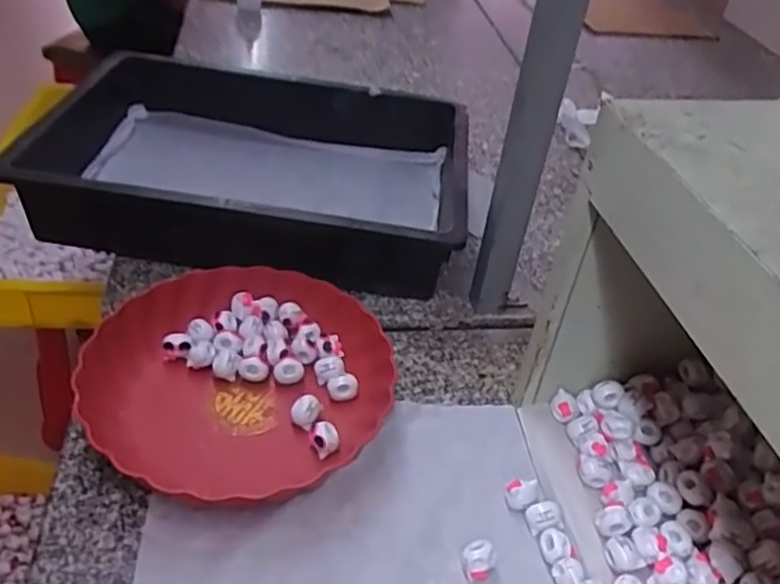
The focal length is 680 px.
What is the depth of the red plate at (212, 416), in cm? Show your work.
Endpoints: (71, 383), (394, 383)
Real size: about 26.8 cm
Apparent size = 394 - 71 = 323 px
Distance = focal length * real size / apparent size = 680 * 26.8 / 323 = 56.4 cm
